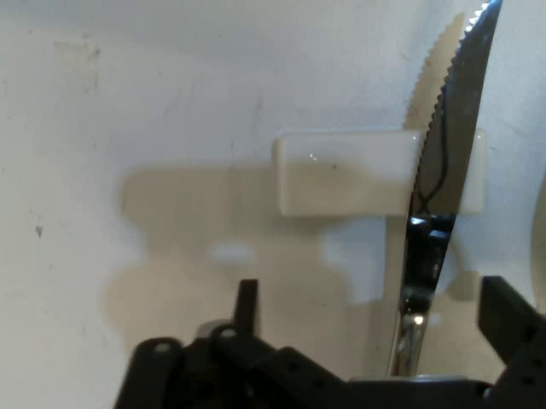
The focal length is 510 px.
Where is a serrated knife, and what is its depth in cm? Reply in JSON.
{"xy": [443, 169], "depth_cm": 18.9}
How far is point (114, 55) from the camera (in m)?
0.214
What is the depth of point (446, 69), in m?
0.201
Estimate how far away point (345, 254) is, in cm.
21.2
